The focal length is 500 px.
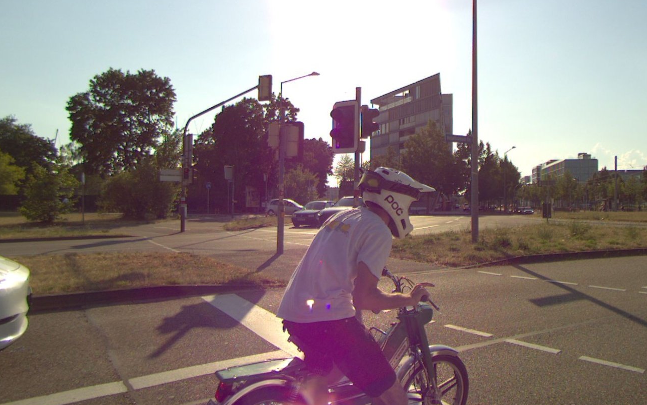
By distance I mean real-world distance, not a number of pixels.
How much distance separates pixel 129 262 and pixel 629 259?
1055cm

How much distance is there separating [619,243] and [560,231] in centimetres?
325

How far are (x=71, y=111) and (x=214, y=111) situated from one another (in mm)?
19364

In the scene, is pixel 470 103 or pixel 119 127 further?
pixel 119 127

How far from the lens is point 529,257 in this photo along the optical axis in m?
11.2

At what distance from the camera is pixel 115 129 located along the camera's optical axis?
68.4m

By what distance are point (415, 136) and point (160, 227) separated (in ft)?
174

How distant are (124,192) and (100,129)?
45.7 metres

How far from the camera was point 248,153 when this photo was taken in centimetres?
7103

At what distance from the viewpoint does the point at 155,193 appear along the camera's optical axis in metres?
32.3

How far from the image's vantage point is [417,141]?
72.2 m

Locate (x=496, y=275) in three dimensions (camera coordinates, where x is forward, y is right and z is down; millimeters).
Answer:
(8826, 3080, 1249)

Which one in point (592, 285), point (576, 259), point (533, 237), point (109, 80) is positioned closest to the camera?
point (592, 285)

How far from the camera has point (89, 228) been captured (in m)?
21.9

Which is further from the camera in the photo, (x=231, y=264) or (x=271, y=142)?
(x=271, y=142)

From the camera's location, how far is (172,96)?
7316 centimetres

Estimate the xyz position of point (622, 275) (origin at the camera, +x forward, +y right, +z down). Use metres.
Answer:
(8.85, 5.35, 1.25)

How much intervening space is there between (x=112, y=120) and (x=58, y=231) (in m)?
56.1

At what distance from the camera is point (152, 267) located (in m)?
8.69

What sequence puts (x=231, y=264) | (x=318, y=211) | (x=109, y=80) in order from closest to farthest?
1. (x=318, y=211)
2. (x=231, y=264)
3. (x=109, y=80)

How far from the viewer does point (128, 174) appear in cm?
3155

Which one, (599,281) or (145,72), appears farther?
(145,72)

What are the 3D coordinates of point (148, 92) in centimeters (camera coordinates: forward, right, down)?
(6895, -2442, -1472)
